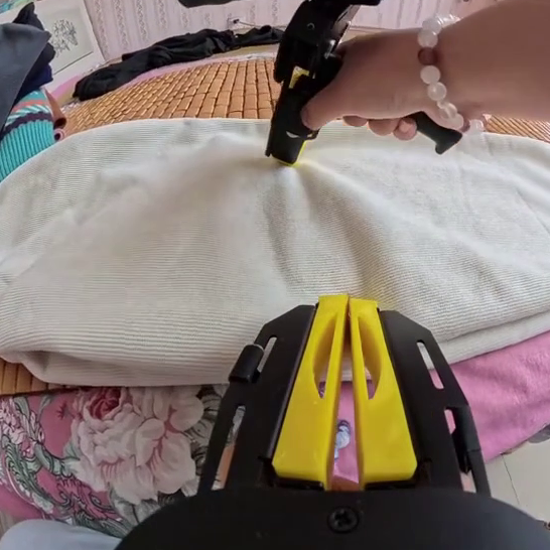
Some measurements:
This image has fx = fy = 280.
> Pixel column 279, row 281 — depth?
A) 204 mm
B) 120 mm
A)
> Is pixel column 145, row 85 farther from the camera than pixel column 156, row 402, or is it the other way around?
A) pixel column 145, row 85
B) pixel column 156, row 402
A)
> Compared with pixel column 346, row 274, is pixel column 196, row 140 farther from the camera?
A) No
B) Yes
B)
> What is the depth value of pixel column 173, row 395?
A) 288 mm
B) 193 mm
B)
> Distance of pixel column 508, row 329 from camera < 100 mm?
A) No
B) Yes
A)
